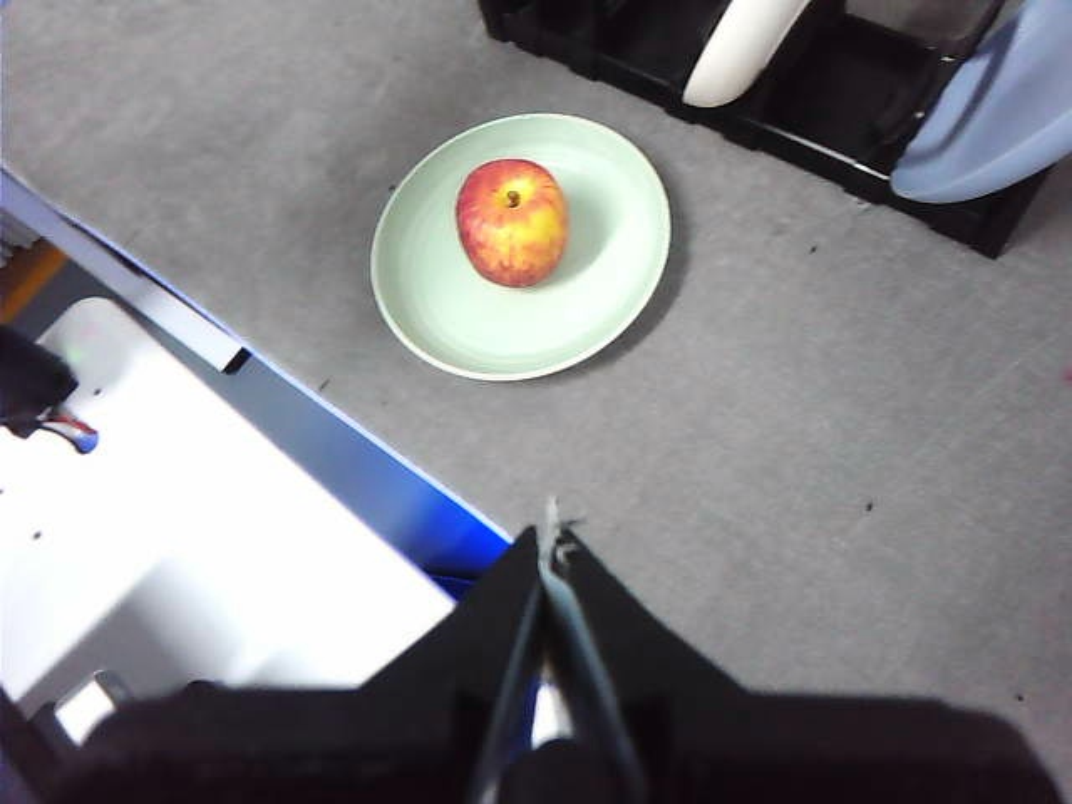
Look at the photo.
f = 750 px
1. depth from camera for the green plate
Approximately 0.495 m.
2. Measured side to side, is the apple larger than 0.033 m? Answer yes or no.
Yes.
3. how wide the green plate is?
Approximately 0.196 m.
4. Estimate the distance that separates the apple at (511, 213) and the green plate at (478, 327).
Approximately 0.083 m.
